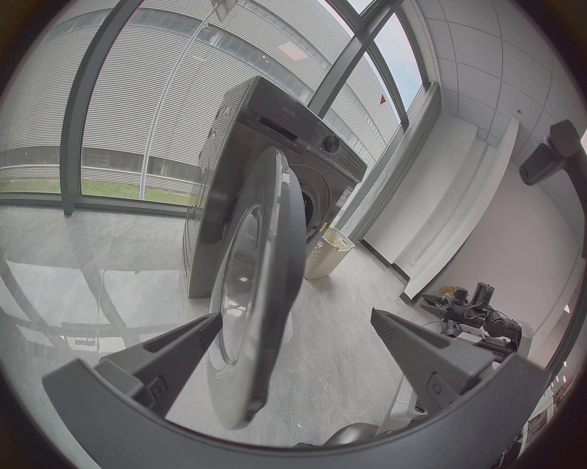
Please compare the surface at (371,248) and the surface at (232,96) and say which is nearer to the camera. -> The surface at (232,96).
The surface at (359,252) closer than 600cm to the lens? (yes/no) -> Yes.
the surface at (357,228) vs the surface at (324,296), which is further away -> The surface at (357,228).
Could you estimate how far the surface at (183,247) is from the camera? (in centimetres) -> 72.4cm.
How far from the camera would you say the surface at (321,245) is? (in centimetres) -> 104.0cm.
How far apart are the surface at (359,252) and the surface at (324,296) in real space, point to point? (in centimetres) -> 150.3cm.
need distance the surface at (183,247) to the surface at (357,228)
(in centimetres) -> 219.5cm.
